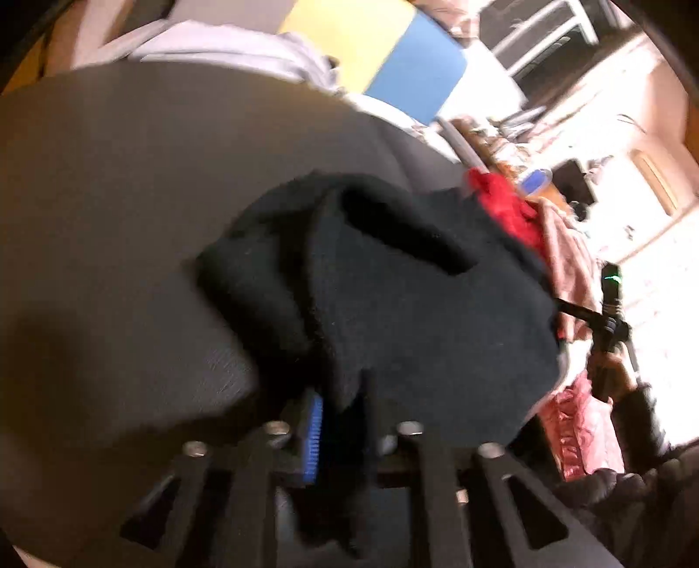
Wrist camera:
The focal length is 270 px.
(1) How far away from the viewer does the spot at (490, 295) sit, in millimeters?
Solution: Measured from the camera, the spot at (490, 295) is 242 millimeters away.
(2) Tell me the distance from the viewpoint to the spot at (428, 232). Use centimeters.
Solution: The spot at (428, 232) is at a depth of 20.8 centimeters.
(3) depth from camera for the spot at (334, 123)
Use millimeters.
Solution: The camera sees the spot at (334, 123) at a depth of 332 millimeters.
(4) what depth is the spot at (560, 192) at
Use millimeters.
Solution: Seen from the camera, the spot at (560, 192) lies at a depth of 1956 millimeters.
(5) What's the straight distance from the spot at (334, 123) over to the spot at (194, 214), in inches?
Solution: distance from the spot at (334, 123) to the spot at (194, 214) is roughly 11.1 inches
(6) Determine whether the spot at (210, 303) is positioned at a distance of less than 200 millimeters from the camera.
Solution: Yes.
